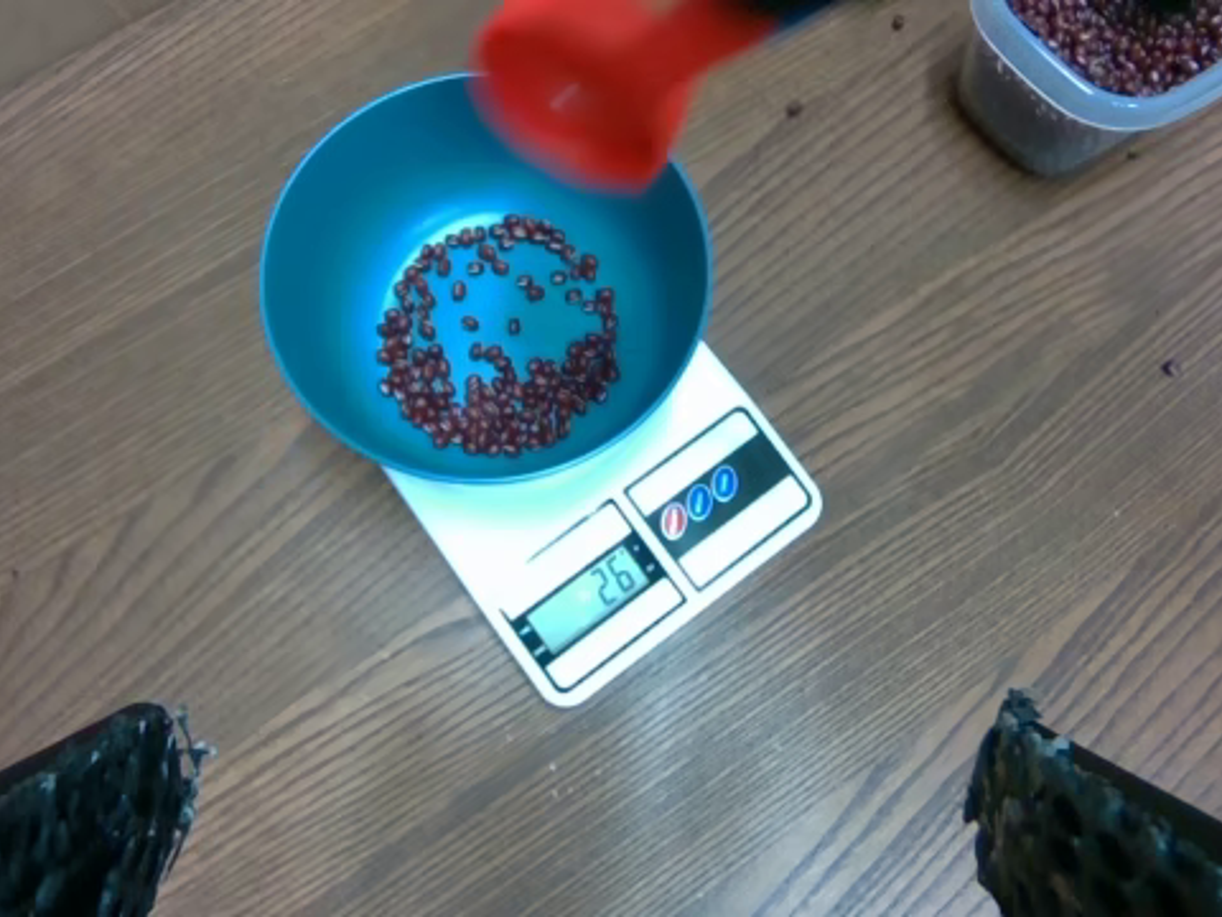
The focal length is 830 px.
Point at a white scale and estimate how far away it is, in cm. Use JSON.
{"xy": [599, 548], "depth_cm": 36.1}
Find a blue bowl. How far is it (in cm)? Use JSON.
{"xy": [408, 177], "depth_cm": 35.2}
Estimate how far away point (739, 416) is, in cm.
37.6
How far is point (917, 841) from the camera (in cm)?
35.0
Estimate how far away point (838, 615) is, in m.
0.374
